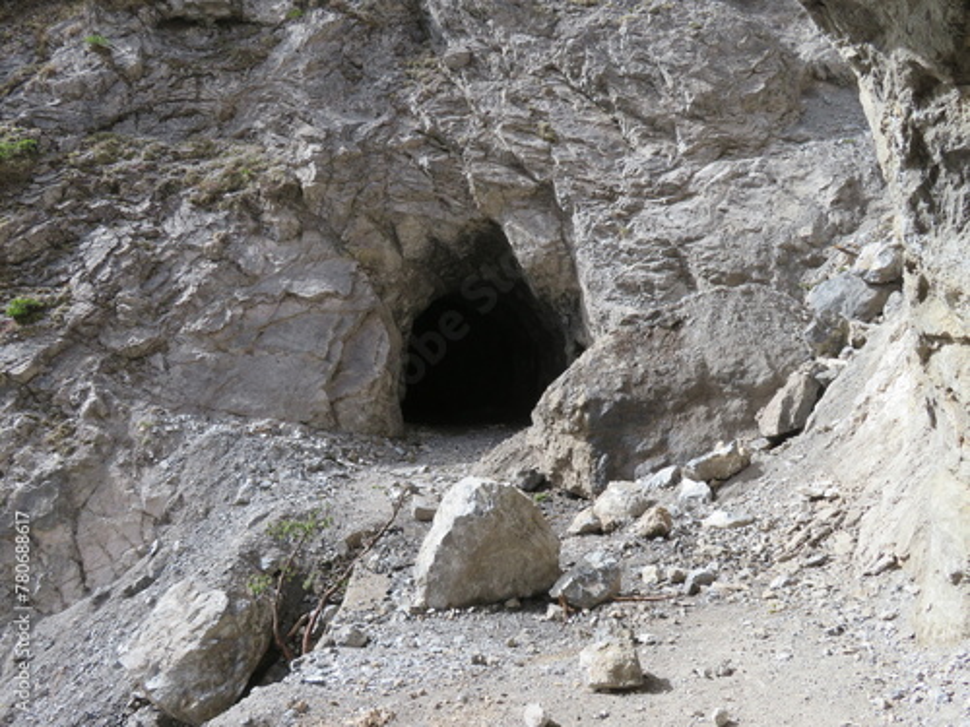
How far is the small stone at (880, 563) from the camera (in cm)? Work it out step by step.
Edge pixels: (863, 572), (897, 558)
Real span: about 25.4 cm
Span in the image = sqrt((897 - 863)^2 + (572 - 558)^2) = 37 px
Focal length: about 750 px
Depth = focal length * real span / span in the image = 750 * 25.4 / 37 = 514.9 cm
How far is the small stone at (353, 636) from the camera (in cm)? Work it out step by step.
Edge pixels: (332, 637), (370, 639)
Real span: about 31.1 cm
Span in the image = sqrt((370 - 332)^2 + (639 - 637)^2) = 38 px
Depth = focal length * real span / span in the image = 750 * 31.1 / 38 = 613.8 cm
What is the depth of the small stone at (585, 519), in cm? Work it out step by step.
Edge pixels: (566, 529), (603, 529)
Real span: about 38.0 cm
Span in the image = 603 - 566 = 37 px
Depth = focal length * real span / span in the image = 750 * 38.0 / 37 = 770.3 cm
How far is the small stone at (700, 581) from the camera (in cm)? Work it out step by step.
Edge pixels: (683, 592), (714, 571)
Real span: about 29.9 cm
Span in the image = sqrt((714 - 683)^2 + (592 - 571)^2) = 37 px
Depth = focal length * real span / span in the image = 750 * 29.9 / 37 = 606.1 cm
